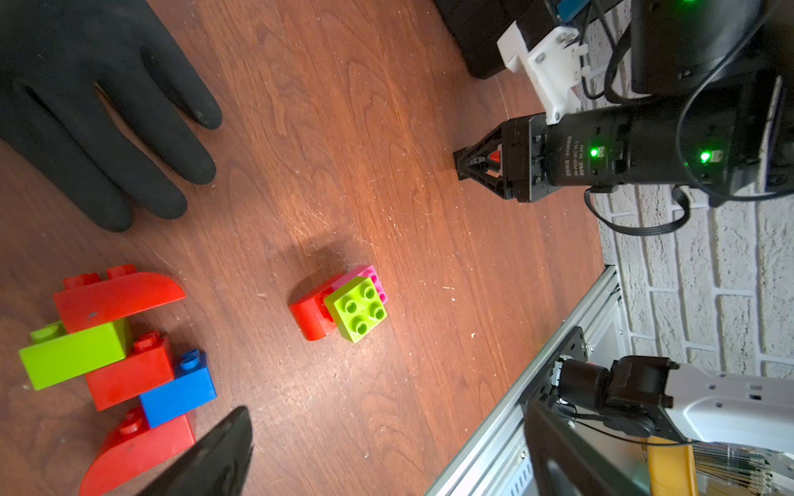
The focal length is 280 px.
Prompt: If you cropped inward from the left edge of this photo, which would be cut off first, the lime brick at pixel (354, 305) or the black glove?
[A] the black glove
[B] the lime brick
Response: [A] the black glove

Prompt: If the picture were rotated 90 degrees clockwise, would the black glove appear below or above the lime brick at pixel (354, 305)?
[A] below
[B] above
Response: [B] above

